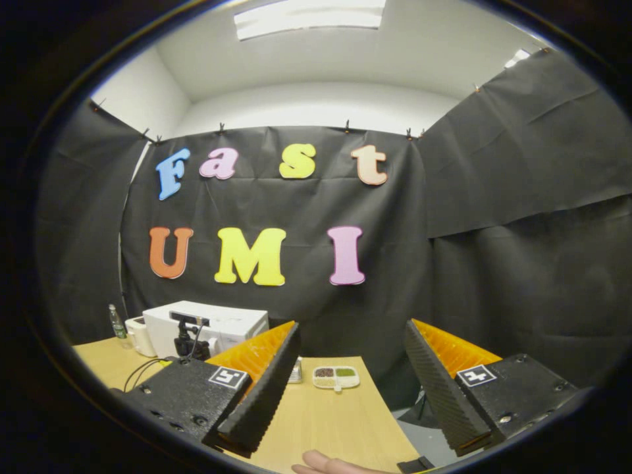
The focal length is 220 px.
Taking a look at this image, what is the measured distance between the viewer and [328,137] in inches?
44.58

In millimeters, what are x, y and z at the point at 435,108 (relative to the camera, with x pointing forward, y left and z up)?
(1235, -880, 1183)

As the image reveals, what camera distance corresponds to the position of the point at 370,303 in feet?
3.16

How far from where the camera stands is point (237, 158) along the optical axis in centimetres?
111.4

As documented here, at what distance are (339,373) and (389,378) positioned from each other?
48.4 cm

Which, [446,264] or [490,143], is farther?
[446,264]

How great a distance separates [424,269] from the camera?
0.95 meters

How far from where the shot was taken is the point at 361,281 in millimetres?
972

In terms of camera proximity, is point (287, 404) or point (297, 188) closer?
point (287, 404)

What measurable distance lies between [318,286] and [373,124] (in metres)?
1.16

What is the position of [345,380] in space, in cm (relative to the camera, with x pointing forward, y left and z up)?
(60.8, -9.1, -57.8)

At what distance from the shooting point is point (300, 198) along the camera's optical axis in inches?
42.37

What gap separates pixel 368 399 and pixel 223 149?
151.6 centimetres

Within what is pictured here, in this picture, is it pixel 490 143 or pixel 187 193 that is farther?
pixel 187 193

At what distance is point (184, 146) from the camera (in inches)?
44.34

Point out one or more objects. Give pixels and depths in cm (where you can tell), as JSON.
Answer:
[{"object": "dish", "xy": [335, 376], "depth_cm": 64.3}, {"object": "microwave", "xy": [211, 324]}]

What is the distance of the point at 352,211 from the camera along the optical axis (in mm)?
1045

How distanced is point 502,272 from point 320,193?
0.91m
